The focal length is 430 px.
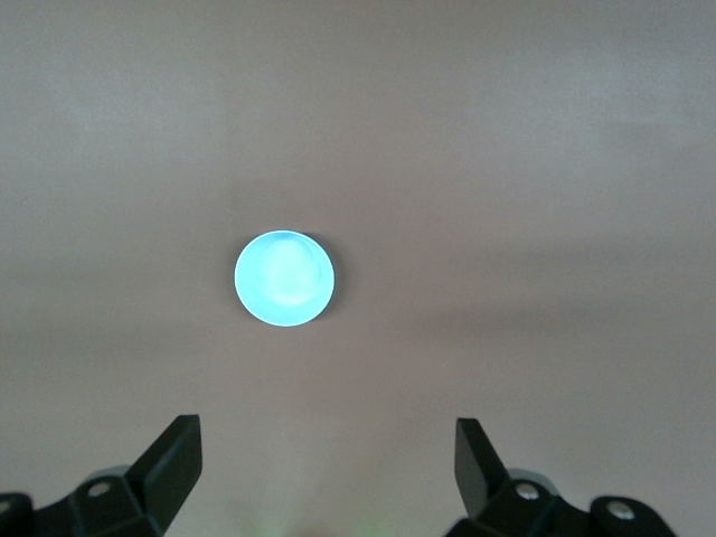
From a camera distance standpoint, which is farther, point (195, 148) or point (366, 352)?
point (366, 352)

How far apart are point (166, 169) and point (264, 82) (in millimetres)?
161

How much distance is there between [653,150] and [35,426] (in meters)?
0.916

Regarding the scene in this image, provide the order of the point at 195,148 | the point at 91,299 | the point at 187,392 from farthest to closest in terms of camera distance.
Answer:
the point at 187,392
the point at 91,299
the point at 195,148

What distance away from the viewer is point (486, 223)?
0.559m

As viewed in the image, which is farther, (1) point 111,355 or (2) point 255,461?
(2) point 255,461

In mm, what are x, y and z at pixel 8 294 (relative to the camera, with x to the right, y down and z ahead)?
(-460, 32, 560)

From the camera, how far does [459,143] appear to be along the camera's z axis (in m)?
0.534

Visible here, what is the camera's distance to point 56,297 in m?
0.563

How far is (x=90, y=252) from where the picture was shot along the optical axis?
1.807ft

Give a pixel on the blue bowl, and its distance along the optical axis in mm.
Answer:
(285, 279), 564 mm

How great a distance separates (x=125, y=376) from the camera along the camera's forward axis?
0.594 m

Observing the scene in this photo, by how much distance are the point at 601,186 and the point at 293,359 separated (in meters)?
0.466

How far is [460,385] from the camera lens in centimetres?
61.4

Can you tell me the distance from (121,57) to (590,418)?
0.786 meters

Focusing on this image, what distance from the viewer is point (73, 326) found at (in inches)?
22.58

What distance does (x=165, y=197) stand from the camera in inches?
21.17

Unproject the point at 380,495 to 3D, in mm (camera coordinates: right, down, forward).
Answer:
(31, 343, 656)
